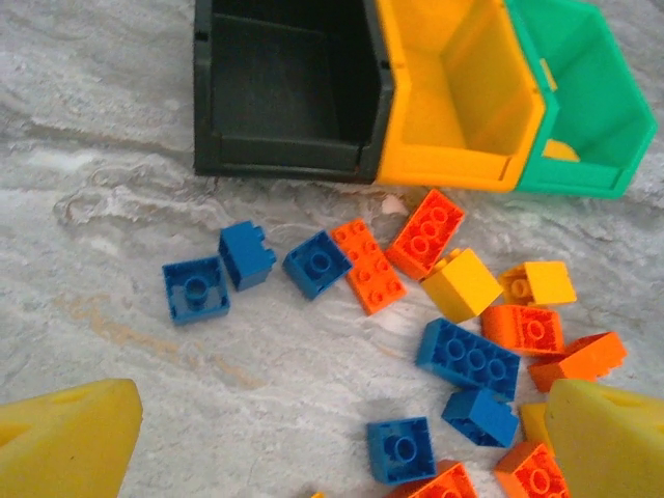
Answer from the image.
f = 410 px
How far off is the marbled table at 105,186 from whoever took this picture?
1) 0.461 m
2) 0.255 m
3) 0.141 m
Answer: 2) 0.255 m
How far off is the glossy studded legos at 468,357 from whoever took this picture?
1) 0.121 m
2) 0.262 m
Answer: 2) 0.262 m
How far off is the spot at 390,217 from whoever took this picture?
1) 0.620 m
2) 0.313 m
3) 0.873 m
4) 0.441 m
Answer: 2) 0.313 m
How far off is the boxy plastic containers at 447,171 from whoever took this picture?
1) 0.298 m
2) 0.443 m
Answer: 1) 0.298 m
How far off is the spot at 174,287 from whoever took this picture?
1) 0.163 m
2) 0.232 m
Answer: 2) 0.232 m
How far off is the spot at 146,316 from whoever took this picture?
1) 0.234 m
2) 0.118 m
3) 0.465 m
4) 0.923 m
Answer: 1) 0.234 m
